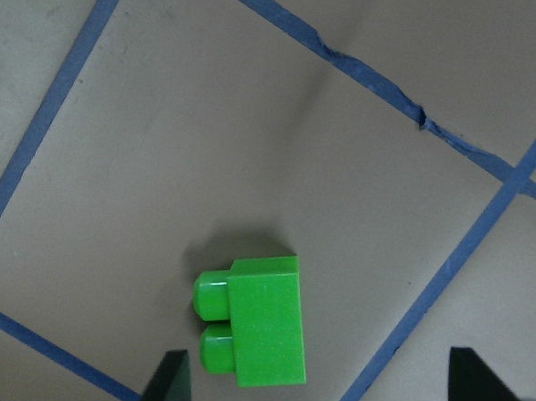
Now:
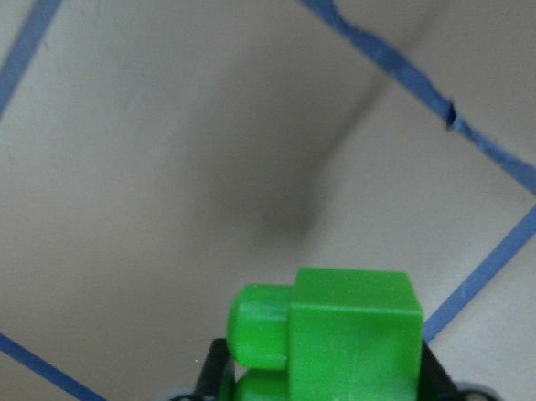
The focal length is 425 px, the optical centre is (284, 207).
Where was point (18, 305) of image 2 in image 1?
[55, 310]
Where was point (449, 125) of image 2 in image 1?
[421, 125]
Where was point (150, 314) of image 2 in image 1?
[174, 310]
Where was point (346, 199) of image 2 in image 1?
[340, 194]
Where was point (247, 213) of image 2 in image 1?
[256, 212]
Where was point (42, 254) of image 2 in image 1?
[77, 261]
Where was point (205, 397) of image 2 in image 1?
on the gripper
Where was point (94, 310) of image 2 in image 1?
[124, 309]
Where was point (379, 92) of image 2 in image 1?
[360, 102]
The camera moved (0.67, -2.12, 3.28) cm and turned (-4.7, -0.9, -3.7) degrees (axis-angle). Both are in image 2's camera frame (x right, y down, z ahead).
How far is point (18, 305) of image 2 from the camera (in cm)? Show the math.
Same point in image 1: (55, 310)
Lens distortion: small
With the camera's turn undone = (55, 310) rotated by (4.7, 0.9, 3.7) degrees = (62, 259)
Disparity in y = 259 - 305 = -46 px
Pixels from centre = 259 - 207 = 52 px
Depth = (focal length * move down - pixels from centre * move ahead) / disparity = (425 * (-2.12) - 52 * 3.28) / (-46) = (-901 - 170.56) / (-46) = -1071.56 / (-46) = 23.3 cm
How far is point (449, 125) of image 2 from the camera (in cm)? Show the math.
Same point in image 1: (421, 125)
Lens distortion: small
With the camera's turn undone = (421, 125) rotated by (4.7, 0.9, 3.7) degrees = (437, 97)
Disparity in y = 97 - 125 = -28 px
Pixels from centre = 97 - 207 = -110 px
Depth = (focal length * move down - pixels from centre * move ahead) / disparity = (425 * (-2.12) - (-110) * 3.28) / (-28) = (-901 - (-360.8)) / (-28) = -540.2 / (-28) = 19.3 cm
